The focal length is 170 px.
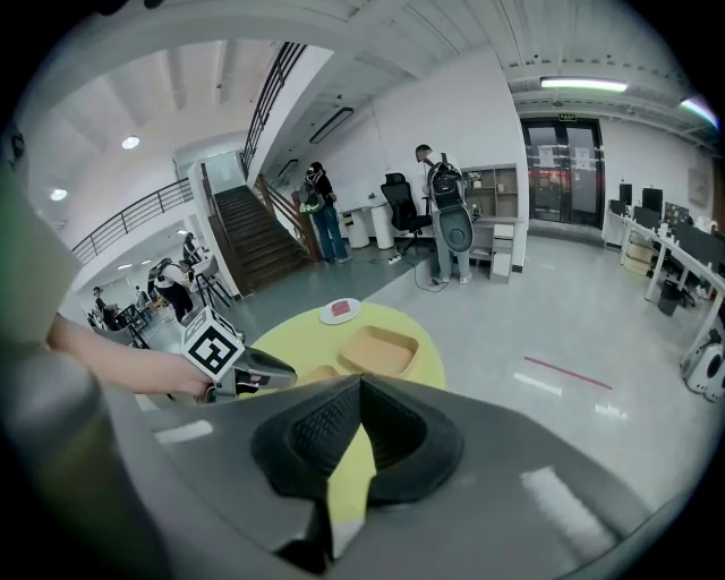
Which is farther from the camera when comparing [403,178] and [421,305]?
[403,178]

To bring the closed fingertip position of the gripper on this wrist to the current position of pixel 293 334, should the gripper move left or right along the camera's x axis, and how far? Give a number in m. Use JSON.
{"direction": "left", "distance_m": 0.226}

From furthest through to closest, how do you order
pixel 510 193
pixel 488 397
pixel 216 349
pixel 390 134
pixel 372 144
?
pixel 372 144 → pixel 390 134 → pixel 510 193 → pixel 488 397 → pixel 216 349

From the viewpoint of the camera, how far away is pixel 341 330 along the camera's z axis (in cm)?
51.4

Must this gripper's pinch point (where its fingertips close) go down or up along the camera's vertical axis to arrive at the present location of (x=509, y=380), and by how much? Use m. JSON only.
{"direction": "down", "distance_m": 0.515}

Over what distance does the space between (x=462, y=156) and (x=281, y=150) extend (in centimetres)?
338.9

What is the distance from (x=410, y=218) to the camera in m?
2.280

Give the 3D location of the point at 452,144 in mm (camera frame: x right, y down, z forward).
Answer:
(1106, -1798, 1579)

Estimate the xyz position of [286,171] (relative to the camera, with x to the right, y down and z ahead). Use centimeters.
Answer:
(-199.0, -306.5, 367.6)

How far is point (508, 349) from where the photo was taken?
98.0cm

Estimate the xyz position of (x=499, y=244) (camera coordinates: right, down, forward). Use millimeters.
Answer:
(1445, -487, 1498)

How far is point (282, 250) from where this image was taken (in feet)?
9.863

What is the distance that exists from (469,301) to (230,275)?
9.955 ft

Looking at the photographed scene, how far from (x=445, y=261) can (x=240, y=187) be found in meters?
6.166

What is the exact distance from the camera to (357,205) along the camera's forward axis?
10.582ft

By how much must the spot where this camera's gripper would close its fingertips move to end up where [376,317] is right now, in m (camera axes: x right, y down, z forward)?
(0.050, 0.035, 0.425)

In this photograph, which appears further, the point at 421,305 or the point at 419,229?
the point at 419,229

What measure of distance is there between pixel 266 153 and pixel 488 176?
12.031ft

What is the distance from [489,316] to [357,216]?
2.549 meters

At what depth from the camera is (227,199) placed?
3.754 m

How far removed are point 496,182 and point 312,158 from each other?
3882 millimetres

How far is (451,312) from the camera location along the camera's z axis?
4.907ft

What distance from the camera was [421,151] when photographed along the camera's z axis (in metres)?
1.432

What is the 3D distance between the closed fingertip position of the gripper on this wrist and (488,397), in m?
1.158

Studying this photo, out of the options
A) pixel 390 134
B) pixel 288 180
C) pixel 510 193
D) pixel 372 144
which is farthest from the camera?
pixel 288 180

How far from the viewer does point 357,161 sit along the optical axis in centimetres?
267.4

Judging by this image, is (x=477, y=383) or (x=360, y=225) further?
(x=360, y=225)
